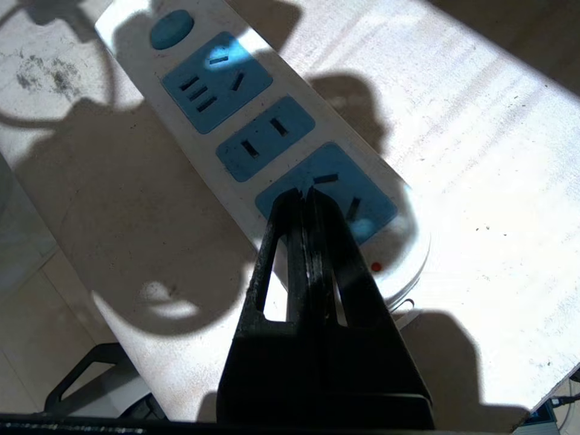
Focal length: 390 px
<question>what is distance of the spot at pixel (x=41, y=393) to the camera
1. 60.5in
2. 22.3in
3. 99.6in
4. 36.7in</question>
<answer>4. 36.7in</answer>
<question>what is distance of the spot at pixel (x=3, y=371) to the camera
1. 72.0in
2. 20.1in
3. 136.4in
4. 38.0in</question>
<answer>4. 38.0in</answer>
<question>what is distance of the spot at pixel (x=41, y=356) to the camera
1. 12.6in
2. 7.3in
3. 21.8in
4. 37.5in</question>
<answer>4. 37.5in</answer>
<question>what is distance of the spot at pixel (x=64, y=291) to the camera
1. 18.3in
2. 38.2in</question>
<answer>2. 38.2in</answer>
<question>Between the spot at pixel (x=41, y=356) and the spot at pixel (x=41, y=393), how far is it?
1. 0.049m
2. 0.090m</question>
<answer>2. 0.090m</answer>
